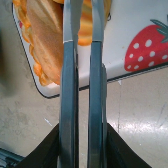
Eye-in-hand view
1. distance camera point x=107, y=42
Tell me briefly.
Estimated at 0.226 meters.
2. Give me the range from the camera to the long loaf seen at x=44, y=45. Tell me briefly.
Its depth is about 0.235 meters.
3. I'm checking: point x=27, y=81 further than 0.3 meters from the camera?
yes
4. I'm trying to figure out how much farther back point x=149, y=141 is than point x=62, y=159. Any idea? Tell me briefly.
Looks like 0.151 meters.
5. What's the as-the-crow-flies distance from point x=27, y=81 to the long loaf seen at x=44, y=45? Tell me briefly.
Estimated: 0.196 meters.
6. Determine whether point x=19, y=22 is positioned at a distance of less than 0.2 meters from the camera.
no
